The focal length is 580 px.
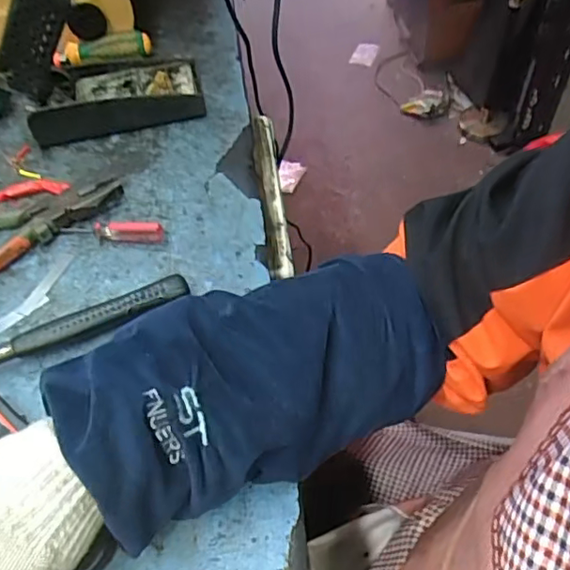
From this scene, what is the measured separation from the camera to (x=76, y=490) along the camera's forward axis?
0.254 m

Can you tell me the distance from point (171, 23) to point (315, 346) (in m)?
0.523

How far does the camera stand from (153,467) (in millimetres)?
264

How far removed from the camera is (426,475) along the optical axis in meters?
0.599

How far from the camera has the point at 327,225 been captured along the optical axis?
1.626 meters

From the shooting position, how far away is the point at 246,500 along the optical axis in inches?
12.98

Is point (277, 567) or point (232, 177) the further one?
point (232, 177)

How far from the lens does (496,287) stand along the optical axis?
30.6 cm

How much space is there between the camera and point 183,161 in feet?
1.792

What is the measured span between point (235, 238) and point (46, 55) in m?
0.236

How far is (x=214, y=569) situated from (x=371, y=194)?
5.005 feet

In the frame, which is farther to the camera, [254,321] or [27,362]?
[27,362]

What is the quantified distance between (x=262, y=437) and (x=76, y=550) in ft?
0.340

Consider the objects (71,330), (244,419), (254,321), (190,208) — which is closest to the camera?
(244,419)

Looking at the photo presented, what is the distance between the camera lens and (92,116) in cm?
55.6

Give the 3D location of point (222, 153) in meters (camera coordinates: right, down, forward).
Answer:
(-0.058, -0.115, 0.550)

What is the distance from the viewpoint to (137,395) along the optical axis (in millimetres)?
270

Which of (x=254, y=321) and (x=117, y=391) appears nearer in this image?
(x=117, y=391)

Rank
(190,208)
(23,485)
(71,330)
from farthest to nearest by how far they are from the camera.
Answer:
(190,208)
(71,330)
(23,485)

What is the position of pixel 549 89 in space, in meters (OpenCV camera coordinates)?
(0.705, -0.508, 1.688)

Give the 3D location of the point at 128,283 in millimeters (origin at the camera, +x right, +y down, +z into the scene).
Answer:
(-122, 0, 450)

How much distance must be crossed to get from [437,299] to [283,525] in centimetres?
15.8

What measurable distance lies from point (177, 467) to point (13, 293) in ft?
0.806
